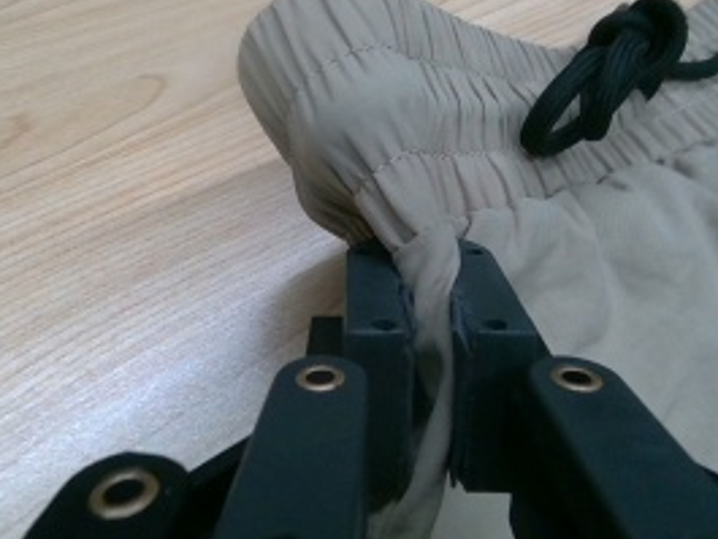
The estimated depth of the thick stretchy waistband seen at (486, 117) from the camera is 17.6 centimeters.
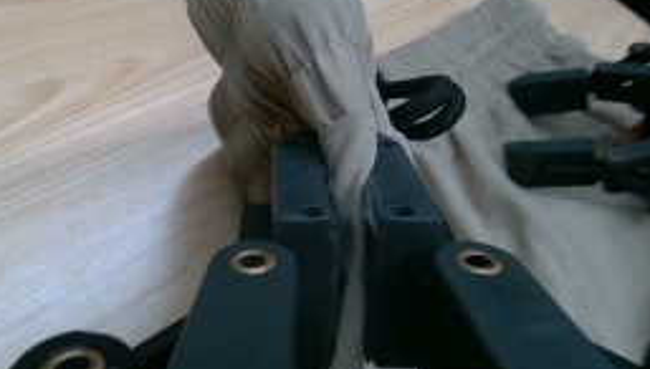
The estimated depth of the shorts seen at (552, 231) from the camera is 26.0 centimeters.
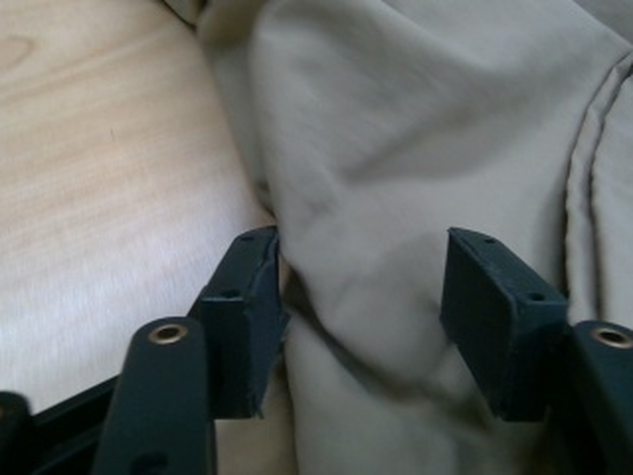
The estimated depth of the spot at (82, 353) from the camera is 10.4 centimeters.
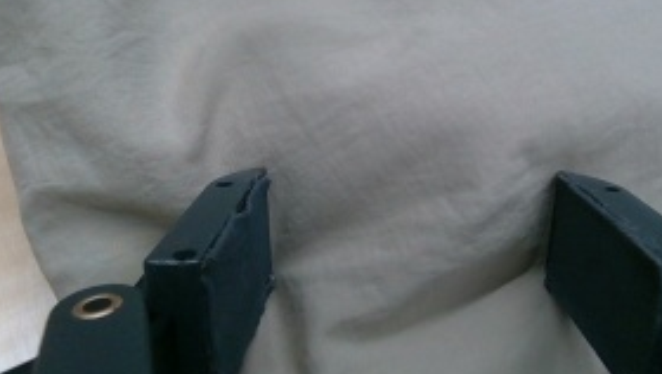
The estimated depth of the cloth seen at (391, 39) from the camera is 10.3 centimeters.
